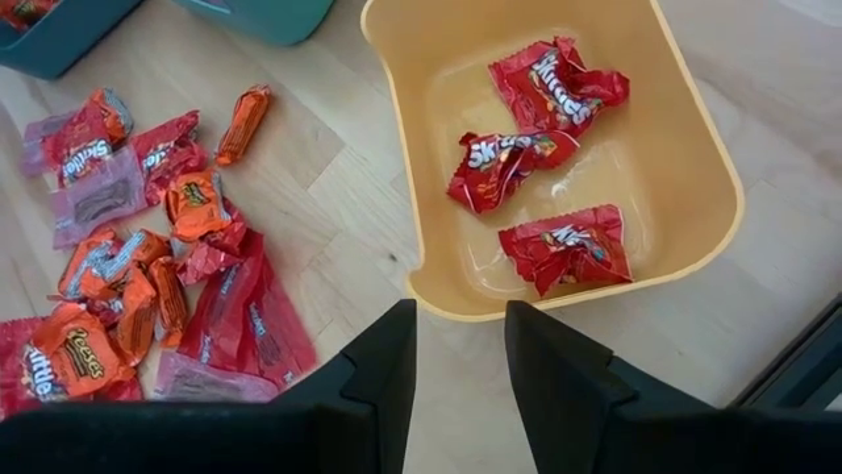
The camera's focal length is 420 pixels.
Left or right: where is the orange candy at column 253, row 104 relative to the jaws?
Left.
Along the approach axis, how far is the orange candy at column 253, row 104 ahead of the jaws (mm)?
About 261 millimeters.
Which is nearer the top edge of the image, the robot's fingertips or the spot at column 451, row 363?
The robot's fingertips.
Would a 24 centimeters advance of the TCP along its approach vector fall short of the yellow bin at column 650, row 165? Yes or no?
No.
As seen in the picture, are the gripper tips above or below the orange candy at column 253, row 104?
Below.
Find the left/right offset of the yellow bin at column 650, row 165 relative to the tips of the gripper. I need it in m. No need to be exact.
Right by 0.12 meters.
